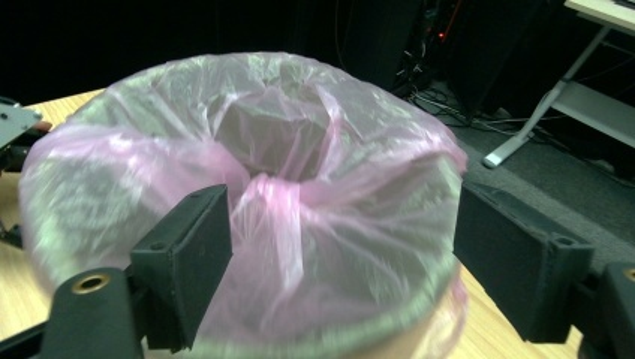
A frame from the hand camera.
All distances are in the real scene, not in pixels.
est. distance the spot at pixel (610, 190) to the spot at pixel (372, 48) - 140.3 centimetres
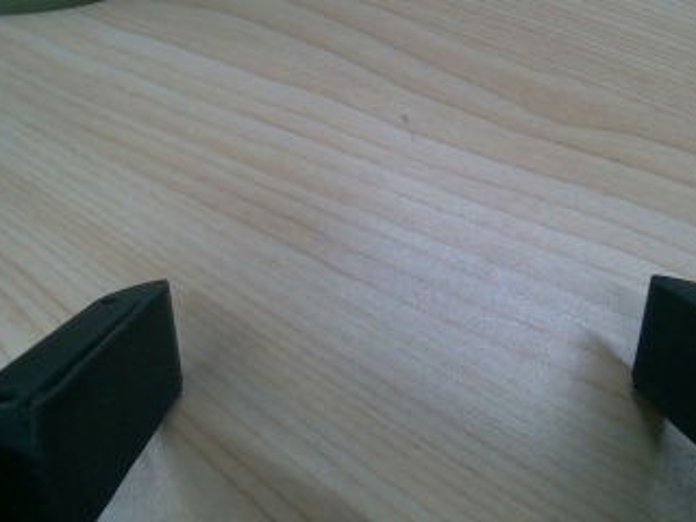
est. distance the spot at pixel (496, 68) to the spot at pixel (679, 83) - 5.2 centimetres
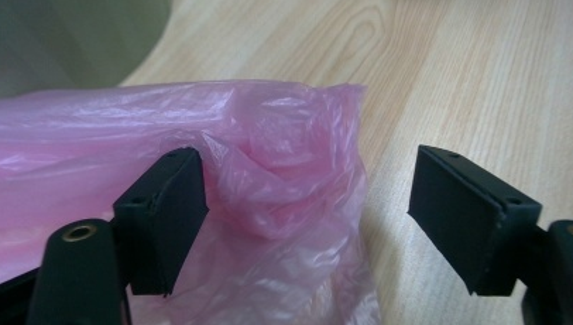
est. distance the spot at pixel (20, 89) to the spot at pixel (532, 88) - 21.3 centimetres
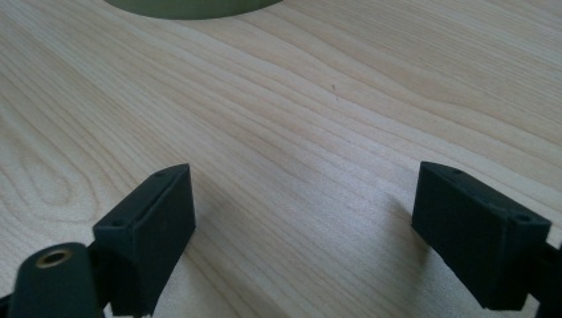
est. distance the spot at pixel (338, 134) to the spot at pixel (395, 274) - 5.7 centimetres
